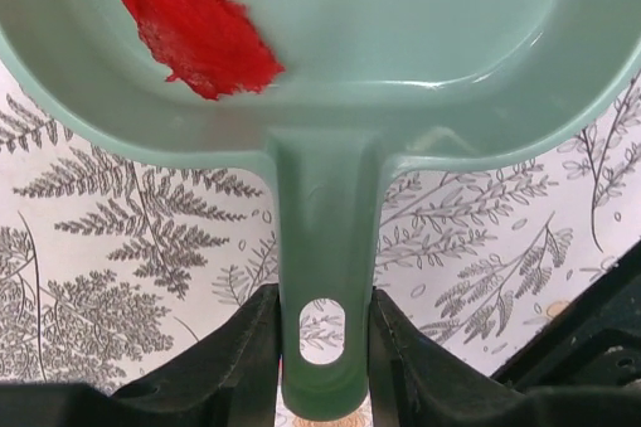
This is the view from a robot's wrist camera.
<question>If the gripper fingers can only open to 6 cm, is the handle narrow enough to fit between them?</question>
<answer>yes</answer>
<question>The red scrap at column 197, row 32 stays put; if you carried the handle there, would you move it right or left across the image?</question>
<answer>left</answer>
<question>Which is it in the photo: is the handle up or down from the red scrap?</question>
<answer>down</answer>
<question>Compared with the red scrap, is the dustpan further right or left in the photo?</question>
<answer>right</answer>
